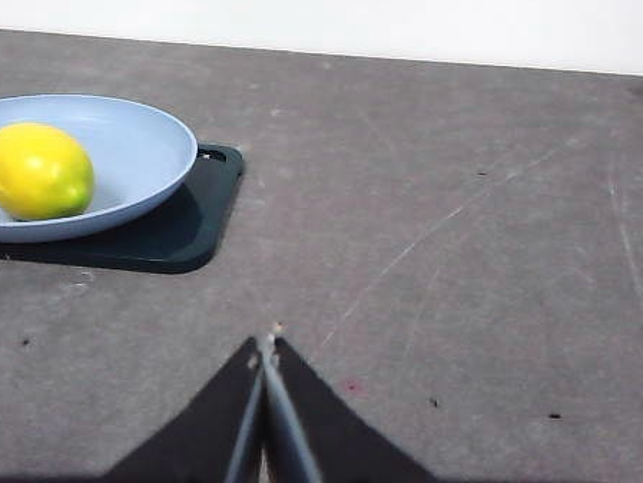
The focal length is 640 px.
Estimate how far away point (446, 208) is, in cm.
44.9
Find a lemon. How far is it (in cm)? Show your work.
Position in the image: (35, 166)
Edges: (30, 123), (42, 218)
Size in pixels = √((42 − 30)² + (218 − 123)²) = 96 px
Physical size ≈ 5.9 cm
Depth = focal length × physical size / size in pixels = 640 × 5.9 / 96 = 39.3 cm
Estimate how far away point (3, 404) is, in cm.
28.5
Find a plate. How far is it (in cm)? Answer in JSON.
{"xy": [141, 151], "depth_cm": 47.4}
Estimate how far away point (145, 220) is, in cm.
41.2
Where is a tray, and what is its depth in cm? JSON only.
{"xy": [175, 238], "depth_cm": 39.5}
